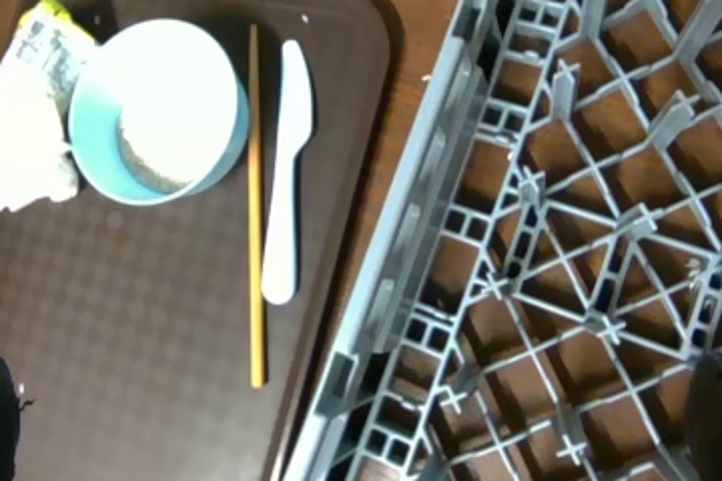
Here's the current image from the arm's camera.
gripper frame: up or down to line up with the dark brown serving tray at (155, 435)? The gripper should go down.
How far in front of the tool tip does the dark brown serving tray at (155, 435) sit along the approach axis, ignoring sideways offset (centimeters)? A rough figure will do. Still 24 cm.
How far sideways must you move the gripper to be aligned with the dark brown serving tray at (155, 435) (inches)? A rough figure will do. 5 in to the left, roughly.
